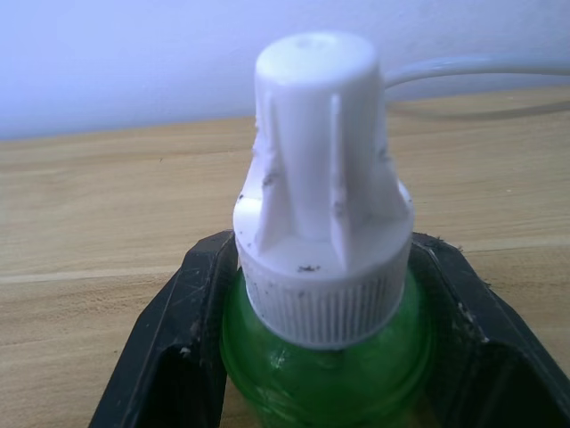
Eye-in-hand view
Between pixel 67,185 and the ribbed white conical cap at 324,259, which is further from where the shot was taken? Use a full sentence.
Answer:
Of the ribbed white conical cap at 324,259 and pixel 67,185, the one sitting further away is pixel 67,185.
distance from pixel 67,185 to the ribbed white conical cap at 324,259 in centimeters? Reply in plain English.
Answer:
Straight-line distance, pixel 67,185 to the ribbed white conical cap at 324,259: 17.1 cm.
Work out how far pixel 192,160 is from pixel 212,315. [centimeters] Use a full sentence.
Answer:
Pixel 192,160 and pixel 212,315 are 13.1 cm apart.
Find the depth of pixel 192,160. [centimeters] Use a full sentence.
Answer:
In this image, the depth of pixel 192,160 is roughly 18.0 cm.
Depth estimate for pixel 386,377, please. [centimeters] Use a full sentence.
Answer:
Relative to the camera, pixel 386,377 sits at a depth of 6.3 cm.
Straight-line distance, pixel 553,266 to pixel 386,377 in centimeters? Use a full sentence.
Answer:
The 3D distance between pixel 553,266 and pixel 386,377 comes to 7.2 cm.
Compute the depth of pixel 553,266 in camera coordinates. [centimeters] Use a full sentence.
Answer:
Pixel 553,266 is at a depth of 10.0 cm.
